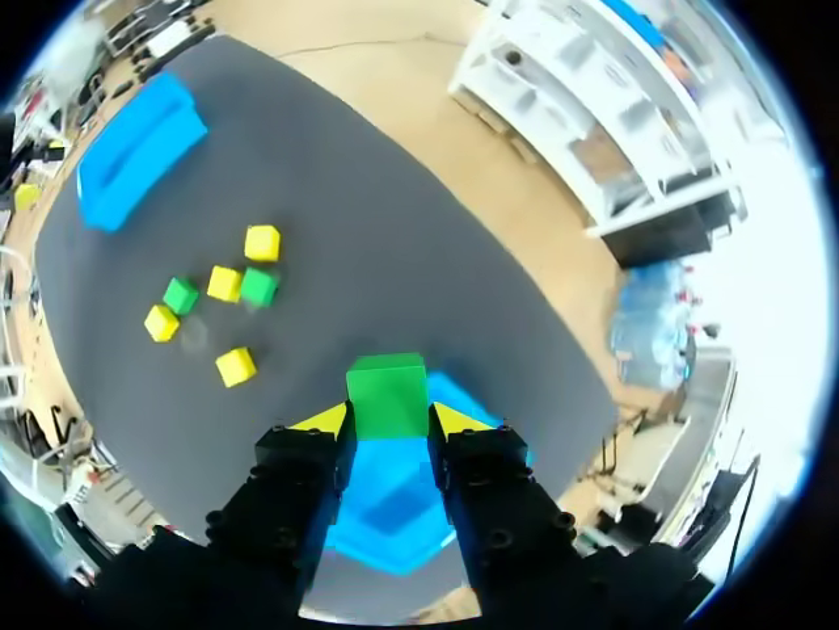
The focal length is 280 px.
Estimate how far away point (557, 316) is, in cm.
34.4
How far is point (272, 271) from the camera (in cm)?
28.5
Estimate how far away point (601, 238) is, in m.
1.284
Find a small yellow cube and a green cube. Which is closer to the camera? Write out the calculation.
Small yellow cube: at (226, 281), depth: about 24.8 cm
Green cube: at (386, 383), depth: about 13.5 cm
Compare the depths: 13.5 < 24.8
Closer: green cube
